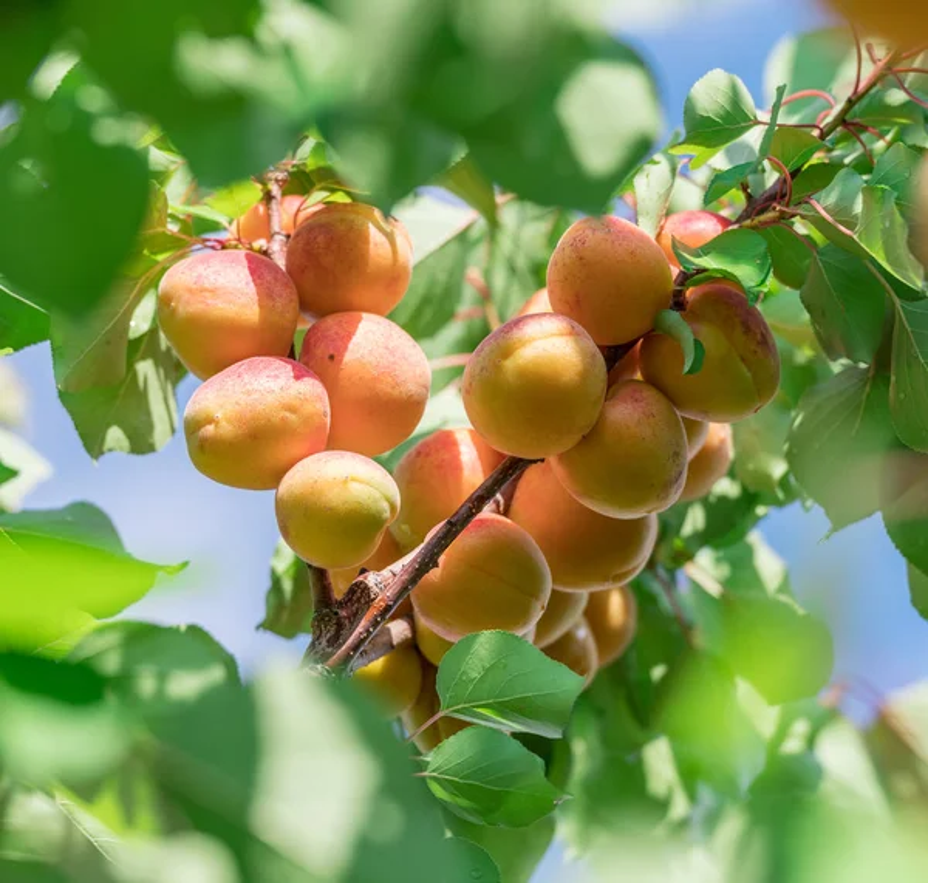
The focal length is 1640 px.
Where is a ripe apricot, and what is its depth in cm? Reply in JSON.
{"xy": [534, 385], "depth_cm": 49.3}
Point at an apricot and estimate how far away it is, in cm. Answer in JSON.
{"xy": [255, 422], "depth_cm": 48.8}
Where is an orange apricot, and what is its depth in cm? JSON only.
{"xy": [580, 534], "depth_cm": 53.7}
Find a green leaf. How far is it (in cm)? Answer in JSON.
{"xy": [843, 444], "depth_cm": 58.4}
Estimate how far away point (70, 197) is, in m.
0.310
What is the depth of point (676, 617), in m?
0.736
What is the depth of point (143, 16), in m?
0.303
